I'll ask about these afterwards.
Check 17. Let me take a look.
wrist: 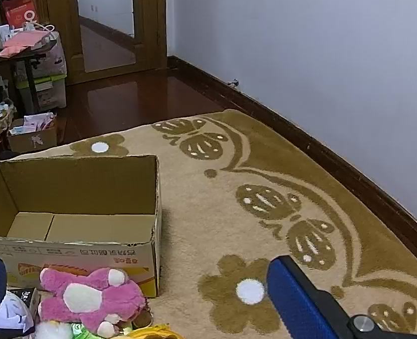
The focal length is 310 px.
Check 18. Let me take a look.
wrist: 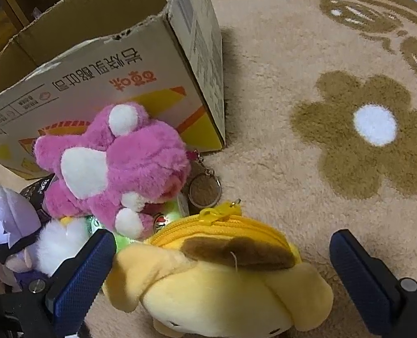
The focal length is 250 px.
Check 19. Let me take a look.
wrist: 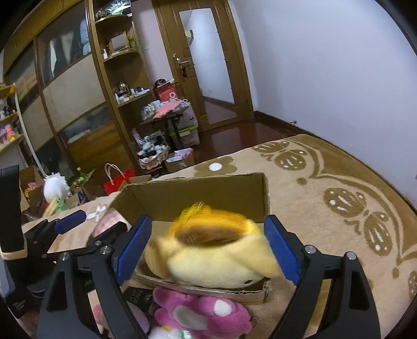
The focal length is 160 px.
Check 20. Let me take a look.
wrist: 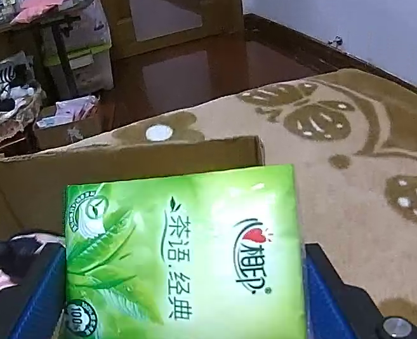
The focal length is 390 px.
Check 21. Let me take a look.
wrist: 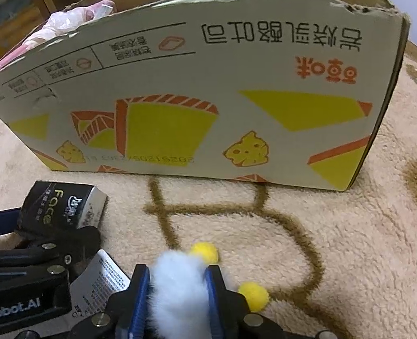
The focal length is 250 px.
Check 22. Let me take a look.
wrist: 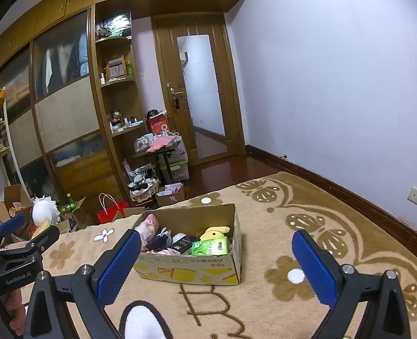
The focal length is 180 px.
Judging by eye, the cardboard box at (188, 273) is 0.310 metres from the camera.
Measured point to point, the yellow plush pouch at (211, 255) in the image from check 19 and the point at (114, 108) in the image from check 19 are 1.378 metres apart.
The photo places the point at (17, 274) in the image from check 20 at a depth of 0.252 metres.
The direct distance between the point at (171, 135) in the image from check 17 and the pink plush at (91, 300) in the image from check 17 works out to 0.428 metres.
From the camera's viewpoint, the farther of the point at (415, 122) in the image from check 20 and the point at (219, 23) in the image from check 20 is the point at (219, 23) in the image from check 20.
